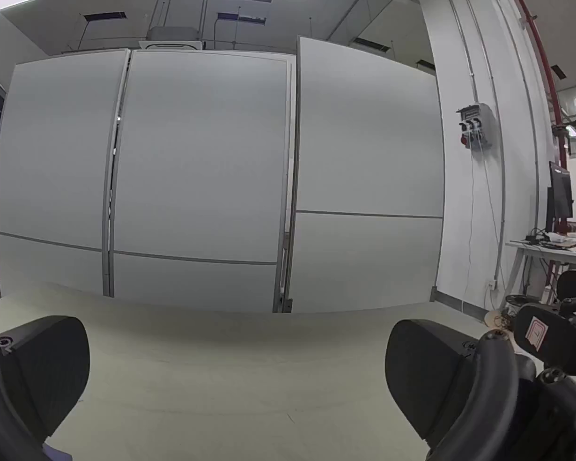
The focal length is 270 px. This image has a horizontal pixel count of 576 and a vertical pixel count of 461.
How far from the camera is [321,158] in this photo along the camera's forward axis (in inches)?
58.87

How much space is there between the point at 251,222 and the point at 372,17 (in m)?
5.384

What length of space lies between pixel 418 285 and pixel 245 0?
21.298 feet

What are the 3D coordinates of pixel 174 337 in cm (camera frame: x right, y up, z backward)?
(-35.9, -36.8, -79.3)

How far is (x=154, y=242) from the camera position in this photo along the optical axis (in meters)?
1.327

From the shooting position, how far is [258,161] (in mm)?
1418

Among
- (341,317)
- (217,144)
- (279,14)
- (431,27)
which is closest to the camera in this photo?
(341,317)

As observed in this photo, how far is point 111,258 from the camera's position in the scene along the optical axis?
4.178 ft

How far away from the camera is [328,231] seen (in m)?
1.553

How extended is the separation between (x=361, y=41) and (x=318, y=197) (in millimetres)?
6993

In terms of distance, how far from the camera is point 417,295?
5.965 ft

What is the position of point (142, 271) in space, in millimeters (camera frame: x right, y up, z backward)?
(-796, -252, -1326)

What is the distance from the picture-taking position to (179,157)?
4.292ft

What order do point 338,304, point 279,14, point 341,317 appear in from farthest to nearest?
point 279,14 > point 338,304 > point 341,317

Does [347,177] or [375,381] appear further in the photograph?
[347,177]

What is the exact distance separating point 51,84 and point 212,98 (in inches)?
43.00

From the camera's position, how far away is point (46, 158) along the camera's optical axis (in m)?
1.080

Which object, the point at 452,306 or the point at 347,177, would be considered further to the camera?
the point at 452,306

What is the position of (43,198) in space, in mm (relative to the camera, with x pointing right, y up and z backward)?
(-1432, 136, -1106)

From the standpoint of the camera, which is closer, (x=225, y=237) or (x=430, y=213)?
(x=225, y=237)

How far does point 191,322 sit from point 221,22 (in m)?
7.290

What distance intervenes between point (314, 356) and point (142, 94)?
1530 mm

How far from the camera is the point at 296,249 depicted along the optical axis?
59.55 inches
